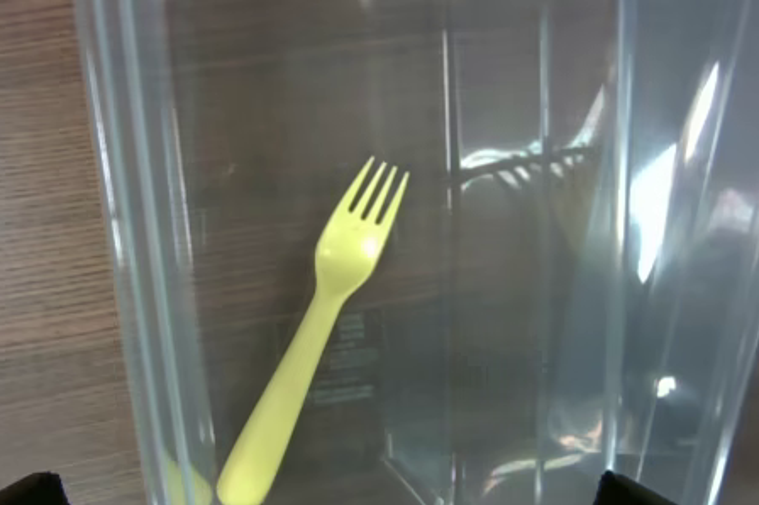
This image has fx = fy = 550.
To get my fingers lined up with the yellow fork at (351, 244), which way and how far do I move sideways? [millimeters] Just about 9 millimetres to the right.
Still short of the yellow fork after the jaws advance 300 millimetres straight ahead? Nope
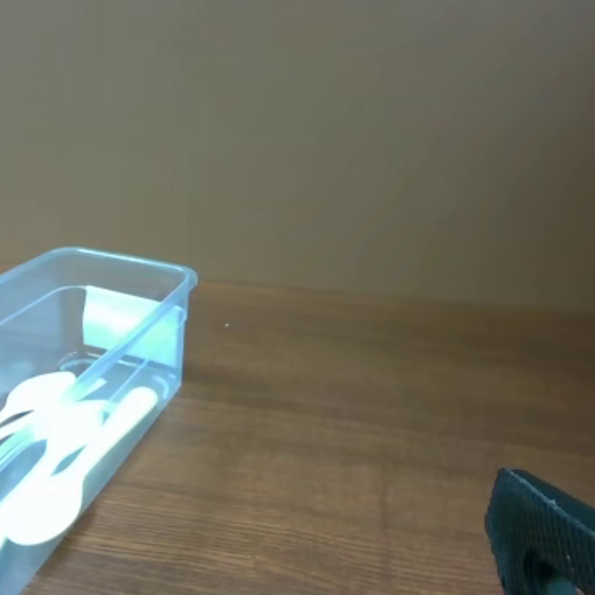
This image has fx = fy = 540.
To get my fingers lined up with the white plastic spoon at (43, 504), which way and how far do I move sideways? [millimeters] Just about 99 millimetres to the left.
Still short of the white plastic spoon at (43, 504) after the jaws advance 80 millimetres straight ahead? Yep
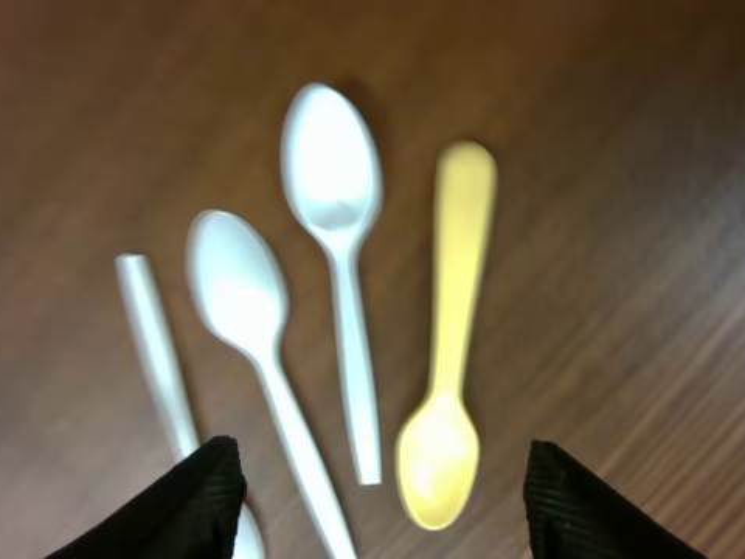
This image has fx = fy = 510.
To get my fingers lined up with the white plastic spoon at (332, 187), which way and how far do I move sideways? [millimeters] Just about 21 millimetres to the left.
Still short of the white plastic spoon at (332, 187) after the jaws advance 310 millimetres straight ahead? Nope
